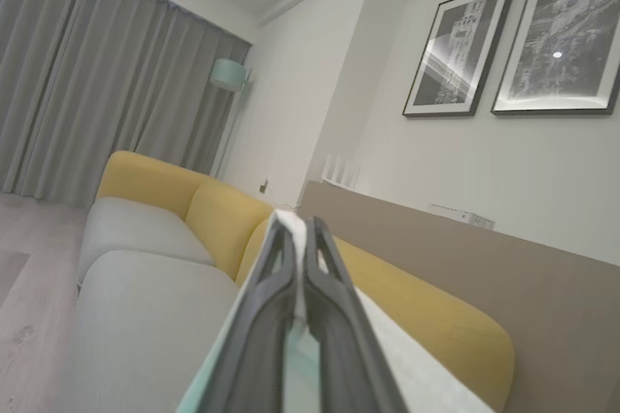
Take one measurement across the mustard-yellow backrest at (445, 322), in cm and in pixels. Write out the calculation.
Physical size ~ 54.8 cm
Edge pixels: (360, 249), (511, 380)
Apparent size = sqrt((511 - 360)**2 + (380 - 249)**2) = 200 px
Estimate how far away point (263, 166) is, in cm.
261.2
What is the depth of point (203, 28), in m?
3.528
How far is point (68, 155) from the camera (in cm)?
317.0
